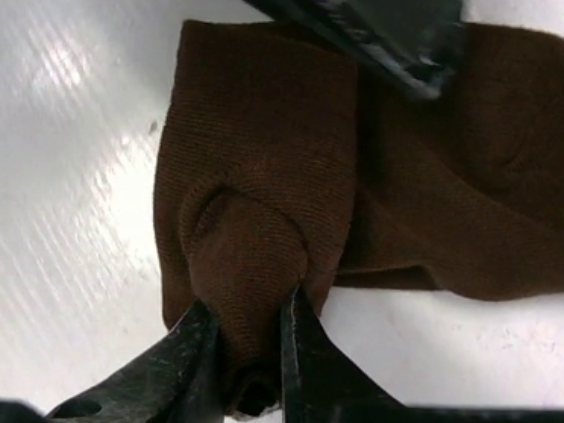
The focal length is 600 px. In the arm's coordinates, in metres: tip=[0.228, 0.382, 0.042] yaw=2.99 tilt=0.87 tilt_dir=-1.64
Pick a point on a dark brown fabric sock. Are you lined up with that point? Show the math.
Dark brown fabric sock: pixel (526, 184)
Where the gripper would land if lowered vertically: (256, 299)
Gap right in the image ≈ 0.069 m
Gap up in the image ≈ 0.029 m
Image right, in the arm's axes = (cos(yaw), sin(yaw)) = (cos(2.99), sin(2.99)) = (-0.989, 0.151)
Image up, in the arm's axes = (-sin(yaw), cos(yaw)) = (-0.151, -0.989)
Move = gap right * image right + gap up * image up = 0.069 * (-0.989, 0.151) + 0.029 * (-0.151, -0.989) = (-0.073, -0.018) m
New position = tip + move = (0.228, 0.382) + (-0.073, -0.018) = (0.155, 0.364) m
Distance to move = sqrt((-0.073)^2 + (-0.018)^2) = 0.075 m
Lined up (within 0.02 m)? 0.075 >= 0.02, so no
